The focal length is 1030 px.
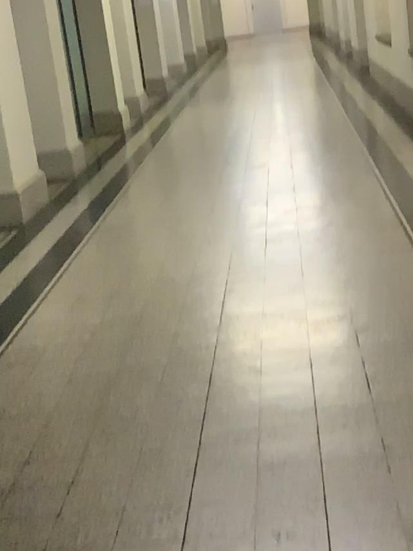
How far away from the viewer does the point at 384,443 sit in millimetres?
3340

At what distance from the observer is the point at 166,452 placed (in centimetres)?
348

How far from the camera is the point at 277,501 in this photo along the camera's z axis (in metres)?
3.06

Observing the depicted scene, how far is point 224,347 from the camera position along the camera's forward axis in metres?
4.44

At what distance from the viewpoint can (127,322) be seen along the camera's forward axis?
16.2 feet

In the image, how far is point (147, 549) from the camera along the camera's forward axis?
2.88m

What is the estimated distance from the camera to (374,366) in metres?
4.00
